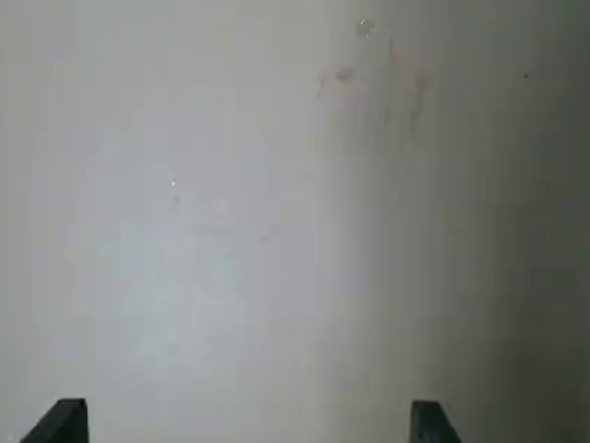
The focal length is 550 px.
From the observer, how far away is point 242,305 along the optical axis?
620 millimetres

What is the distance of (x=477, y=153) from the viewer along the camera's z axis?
59.5cm

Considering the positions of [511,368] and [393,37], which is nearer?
[393,37]

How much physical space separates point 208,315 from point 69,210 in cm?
19.3

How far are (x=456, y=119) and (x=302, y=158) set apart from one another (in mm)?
169

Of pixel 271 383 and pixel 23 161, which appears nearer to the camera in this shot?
pixel 23 161

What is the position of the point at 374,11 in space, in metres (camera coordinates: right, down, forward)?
(0.082, -0.216, 0.569)

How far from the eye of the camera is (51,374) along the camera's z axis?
63.1cm

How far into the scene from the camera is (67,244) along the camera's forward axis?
0.605m

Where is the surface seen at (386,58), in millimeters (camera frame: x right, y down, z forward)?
(95, -170, 577)

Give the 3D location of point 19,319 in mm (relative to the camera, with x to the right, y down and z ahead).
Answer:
(-318, 113, 619)

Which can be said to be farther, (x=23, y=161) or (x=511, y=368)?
(x=511, y=368)

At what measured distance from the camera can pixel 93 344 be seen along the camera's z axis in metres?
0.626

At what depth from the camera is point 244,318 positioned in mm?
623

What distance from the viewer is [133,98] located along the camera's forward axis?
0.580m

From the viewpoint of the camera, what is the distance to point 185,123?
0.585 meters

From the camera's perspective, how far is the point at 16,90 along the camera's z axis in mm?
576

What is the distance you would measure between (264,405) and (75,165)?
0.348m

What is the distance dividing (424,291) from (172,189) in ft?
0.991

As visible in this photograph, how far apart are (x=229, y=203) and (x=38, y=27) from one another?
0.888 ft

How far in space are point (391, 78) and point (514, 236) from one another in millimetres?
221
